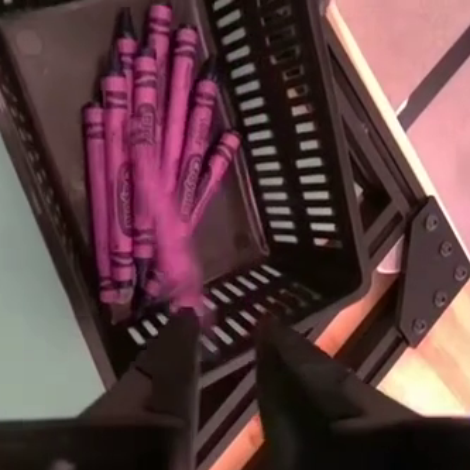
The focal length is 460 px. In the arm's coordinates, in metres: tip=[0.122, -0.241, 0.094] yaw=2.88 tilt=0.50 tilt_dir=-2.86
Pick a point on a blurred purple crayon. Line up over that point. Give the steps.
Blurred purple crayon: pixel (179, 268)
Spot straight below the gripper: (123, 280)
Error right in the picture ~ 0.025 m
Error up in the picture ~ 0.004 m
Picture right, in the arm's axes = (cos(yaw), sin(yaw)) = (cos(2.88), sin(2.88)) = (-0.966, 0.259)
Picture up, in the arm's axes = (-sin(yaw), cos(yaw)) = (-0.259, -0.966)
Move = error right * picture right + error up * picture up = 0.025 * (-0.966, 0.259) + 0.004 * (-0.259, -0.966) = (-0.025, 0.003) m
Goal = tip + move = (0.122, -0.241) + (-0.025, 0.003) = (0.097, -0.238) m
Distance to move = sqrt((-0.025)**2 + 0.003**2) = 0.025 m
Lined up already (within 0.02 m)? 0.025 >= 0.02, so no
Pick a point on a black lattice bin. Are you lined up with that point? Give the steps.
Black lattice bin: pixel (295, 168)
Spot straight below the gripper: (123, 280)
Error right in the picture ~ 0.067 m
Error up in the picture ~ 0.046 m
Picture right, in the arm's axes = (cos(yaw), sin(yaw)) = (cos(2.88), sin(2.88)) = (-0.966, 0.259)
Picture up, in the arm's axes = (-sin(yaw), cos(yaw)) = (-0.259, -0.966)
Move = error right * picture right + error up * picture up = 0.067 * (-0.966, 0.259) + 0.046 * (-0.259, -0.966) = (-0.077, -0.027) m
Goal = tip + move = (0.122, -0.241) + (-0.077, -0.027) = (0.045, -0.268) m
Distance to move = sqrt((-0.077)**2 + (-0.027)**2) = 0.082 m
Lined up (within 0.02 m)? 0.082 >= 0.02, so no
